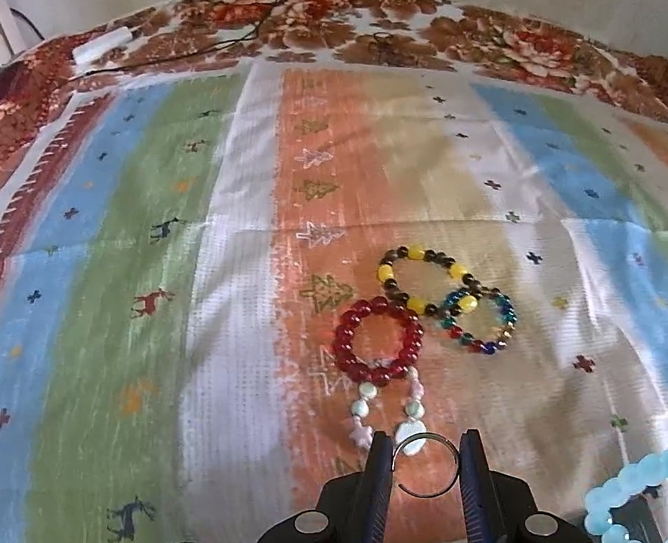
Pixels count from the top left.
(1) depth from camera for the surface at x=237, y=19
Solution: 0.806 m
(2) Which is closer: the surface at x=481, y=189, the surface at x=185, y=500?
Solution: the surface at x=185, y=500
(3) What's the camera's distance to the surface at x=638, y=220?
Solution: 0.418 m
(4) Has the surface at x=397, y=71 got more than 0.5 m of space between it and the camera? (Y/N)
Solution: Y
(5) Which is the closer of the two, the surface at x=173, y=184 or the surface at x=534, y=475?
Solution: the surface at x=534, y=475
(6) How far is the surface at x=185, y=500 to the surface at x=237, y=19?
Solution: 0.926 m
